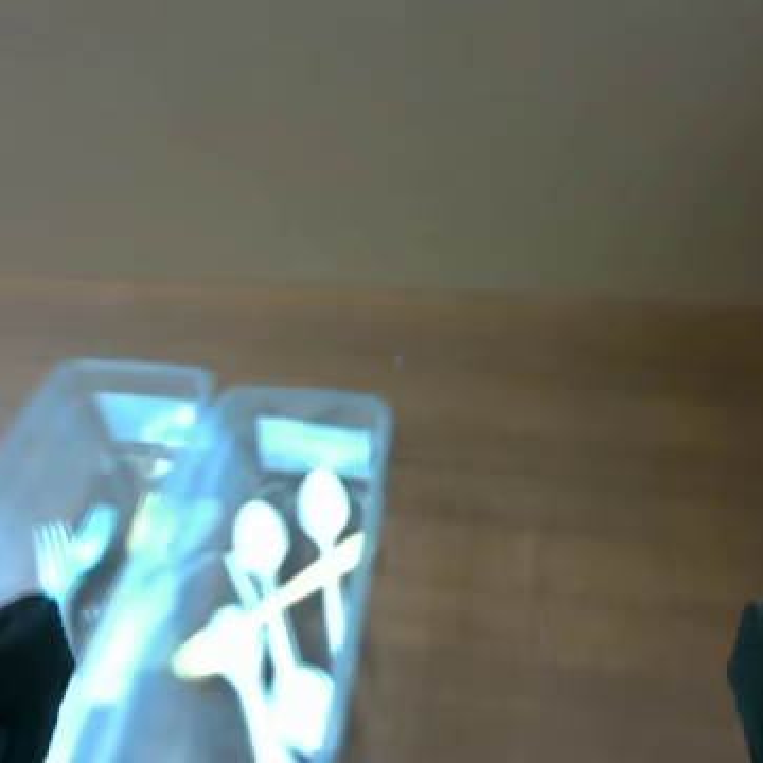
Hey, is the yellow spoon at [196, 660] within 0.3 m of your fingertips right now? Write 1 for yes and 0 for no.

0

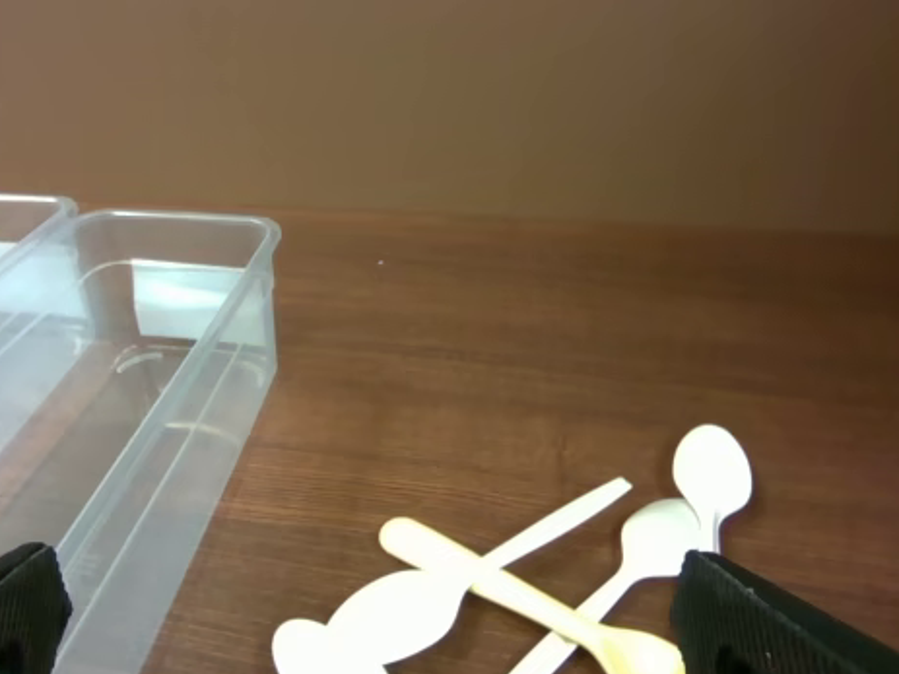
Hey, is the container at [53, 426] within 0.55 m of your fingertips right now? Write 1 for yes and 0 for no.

1

